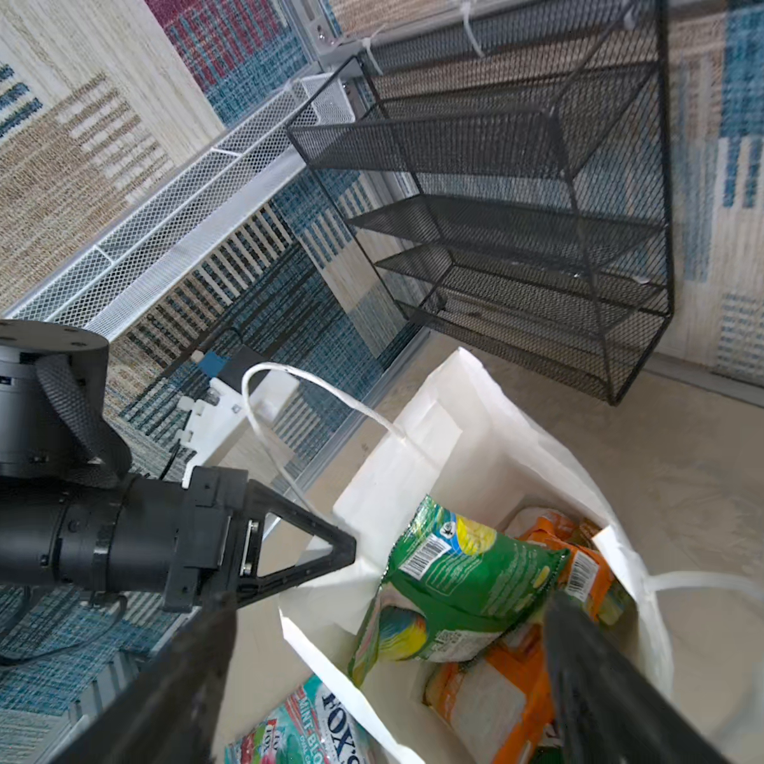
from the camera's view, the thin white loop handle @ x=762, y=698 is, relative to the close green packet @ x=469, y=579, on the right.
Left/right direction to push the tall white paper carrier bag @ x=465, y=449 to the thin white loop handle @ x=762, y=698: right.
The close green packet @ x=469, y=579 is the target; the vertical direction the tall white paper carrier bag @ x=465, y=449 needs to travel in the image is down.
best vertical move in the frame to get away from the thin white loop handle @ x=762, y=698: up
